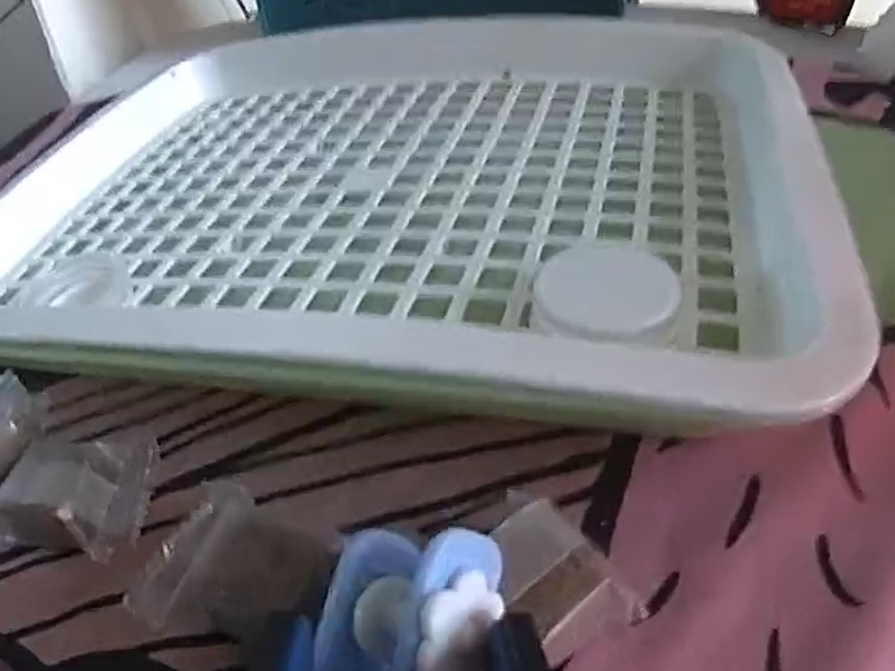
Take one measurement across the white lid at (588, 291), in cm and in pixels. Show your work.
True size ≈ 3.7 cm
Endpoints: (533, 288), (681, 296)
Size in pixels = √((681 − 533)² + (296 − 288)²) = 148 px
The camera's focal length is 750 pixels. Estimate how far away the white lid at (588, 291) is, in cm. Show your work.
Depth = focal length × true size ÷ size in pixels = 750 × 3.7 ÷ 148 = 18.8 cm
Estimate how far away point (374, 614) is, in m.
0.125
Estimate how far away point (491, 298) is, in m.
0.204
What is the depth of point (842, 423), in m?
0.165
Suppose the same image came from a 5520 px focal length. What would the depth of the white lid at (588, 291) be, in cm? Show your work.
Depth = focal length × true size ÷ size in pixels = 5520 × 3.7 ÷ 148 = 138.0 cm
